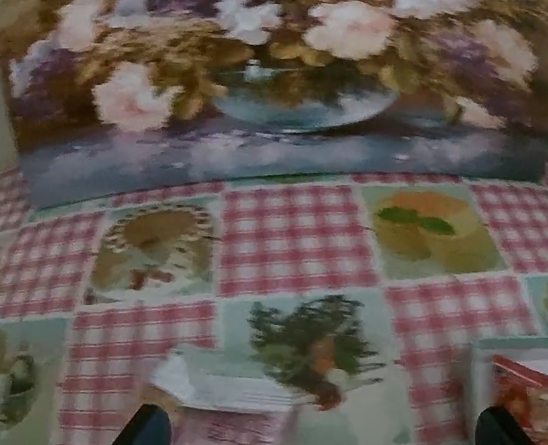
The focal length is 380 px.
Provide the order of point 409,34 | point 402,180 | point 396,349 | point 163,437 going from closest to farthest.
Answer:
1. point 163,437
2. point 396,349
3. point 409,34
4. point 402,180

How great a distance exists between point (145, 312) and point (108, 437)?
0.316ft

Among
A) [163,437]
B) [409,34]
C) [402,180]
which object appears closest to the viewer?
[163,437]

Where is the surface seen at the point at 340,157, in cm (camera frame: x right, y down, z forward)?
(6.3, -6.4, 35.8)

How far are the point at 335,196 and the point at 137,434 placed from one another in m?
0.29

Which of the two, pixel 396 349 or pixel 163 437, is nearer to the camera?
pixel 163 437

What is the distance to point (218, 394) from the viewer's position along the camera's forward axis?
0.538ft

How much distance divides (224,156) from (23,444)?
0.30 m

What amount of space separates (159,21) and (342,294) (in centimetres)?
28.2

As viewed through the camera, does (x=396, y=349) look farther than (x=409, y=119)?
No

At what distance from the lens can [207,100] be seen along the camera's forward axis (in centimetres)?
33.1

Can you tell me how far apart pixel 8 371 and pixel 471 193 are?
0.46 meters

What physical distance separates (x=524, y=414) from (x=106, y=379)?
10.82 inches

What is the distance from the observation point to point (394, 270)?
0.28 m

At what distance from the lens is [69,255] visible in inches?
12.50

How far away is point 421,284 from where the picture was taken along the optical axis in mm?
267

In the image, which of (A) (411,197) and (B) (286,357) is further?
(A) (411,197)

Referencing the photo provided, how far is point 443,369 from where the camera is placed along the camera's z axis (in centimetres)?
21.7

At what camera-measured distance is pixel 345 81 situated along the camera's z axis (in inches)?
12.68

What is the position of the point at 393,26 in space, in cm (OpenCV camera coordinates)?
(9.8, -18.2, 29.4)

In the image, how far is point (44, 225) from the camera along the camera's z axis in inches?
13.96

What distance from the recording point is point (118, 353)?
243 millimetres

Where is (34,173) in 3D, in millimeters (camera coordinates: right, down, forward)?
(-263, -68, 353)
